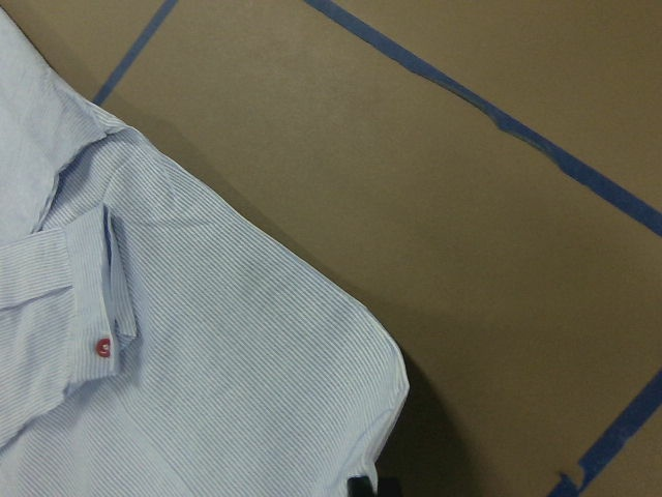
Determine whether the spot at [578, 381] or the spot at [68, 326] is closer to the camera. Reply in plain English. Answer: Should be the spot at [578, 381].
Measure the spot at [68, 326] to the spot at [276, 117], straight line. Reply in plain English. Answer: Close to 0.200 metres.
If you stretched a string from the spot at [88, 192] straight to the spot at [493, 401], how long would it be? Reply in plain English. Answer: Looks like 0.303 metres.
